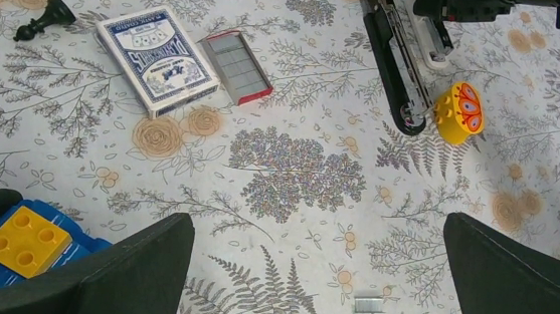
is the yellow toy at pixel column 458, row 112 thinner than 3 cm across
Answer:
No
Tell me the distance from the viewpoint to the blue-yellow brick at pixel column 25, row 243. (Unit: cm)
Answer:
24.8 cm
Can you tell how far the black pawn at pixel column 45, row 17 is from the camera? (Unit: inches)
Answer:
13.6 in
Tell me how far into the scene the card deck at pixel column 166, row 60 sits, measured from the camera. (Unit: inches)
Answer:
14.4 in
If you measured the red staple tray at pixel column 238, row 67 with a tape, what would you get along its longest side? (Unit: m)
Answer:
0.072 m
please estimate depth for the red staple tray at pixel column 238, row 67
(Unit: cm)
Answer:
40.5 cm
